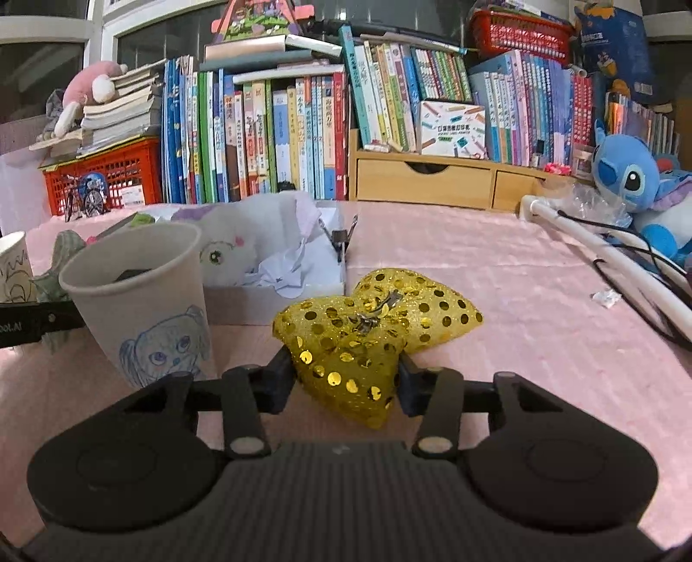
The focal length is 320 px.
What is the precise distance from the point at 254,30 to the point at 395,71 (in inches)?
11.65

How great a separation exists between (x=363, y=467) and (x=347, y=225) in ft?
1.28

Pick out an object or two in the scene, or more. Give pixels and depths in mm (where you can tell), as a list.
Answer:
- blue dog drawing (167, 348): 126 mm
- blue plush toy (627, 182)
- gold sequinned bow (372, 329): 133 mm
- pink tablecloth (498, 281): 284 mm

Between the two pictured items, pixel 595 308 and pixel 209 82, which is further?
pixel 209 82

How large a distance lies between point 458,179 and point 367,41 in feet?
1.02

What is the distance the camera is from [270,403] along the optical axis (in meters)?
0.10

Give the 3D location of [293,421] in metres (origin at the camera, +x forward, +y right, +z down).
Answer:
(0.152, -0.025, 0.074)

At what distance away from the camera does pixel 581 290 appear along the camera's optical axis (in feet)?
0.88

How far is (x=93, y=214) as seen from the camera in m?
0.52

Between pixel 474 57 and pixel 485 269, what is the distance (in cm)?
50.8

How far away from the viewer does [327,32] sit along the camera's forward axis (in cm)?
48.8

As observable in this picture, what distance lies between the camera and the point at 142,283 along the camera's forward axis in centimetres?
10.7

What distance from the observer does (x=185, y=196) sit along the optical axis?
55.6 centimetres

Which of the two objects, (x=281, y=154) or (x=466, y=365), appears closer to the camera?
(x=466, y=365)

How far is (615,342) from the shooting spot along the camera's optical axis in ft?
0.63

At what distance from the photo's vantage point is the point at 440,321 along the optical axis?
150 mm

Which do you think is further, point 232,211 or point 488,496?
point 232,211

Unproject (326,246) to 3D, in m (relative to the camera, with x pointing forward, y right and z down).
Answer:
(0.305, -0.016, -0.029)
